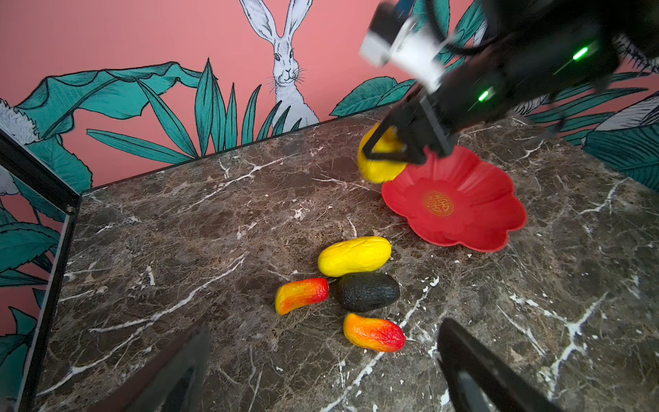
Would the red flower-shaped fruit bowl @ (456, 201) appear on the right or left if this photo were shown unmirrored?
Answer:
Right
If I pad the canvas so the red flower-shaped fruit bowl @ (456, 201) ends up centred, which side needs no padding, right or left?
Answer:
Left
